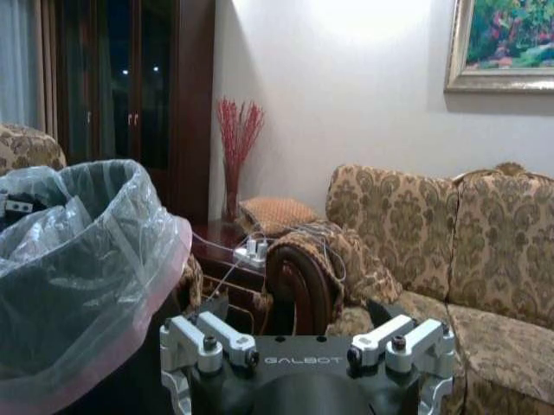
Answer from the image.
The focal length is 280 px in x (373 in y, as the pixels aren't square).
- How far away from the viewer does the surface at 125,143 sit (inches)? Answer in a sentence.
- The z-distance from the camera to the surface at 125,143 is 95.8 inches.
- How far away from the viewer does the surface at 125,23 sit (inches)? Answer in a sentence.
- The z-distance from the camera to the surface at 125,23 is 91.9 inches.
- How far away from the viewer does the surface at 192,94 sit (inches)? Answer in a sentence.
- The z-distance from the camera to the surface at 192,94 is 90.7 inches.
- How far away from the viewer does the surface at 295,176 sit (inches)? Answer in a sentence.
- The z-distance from the camera to the surface at 295,176 is 89.9 inches.
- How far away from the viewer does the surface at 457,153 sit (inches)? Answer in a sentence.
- The z-distance from the camera to the surface at 457,153 is 71.6 inches.
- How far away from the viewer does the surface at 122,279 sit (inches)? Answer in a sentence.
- The z-distance from the camera to the surface at 122,279 is 12.1 inches.
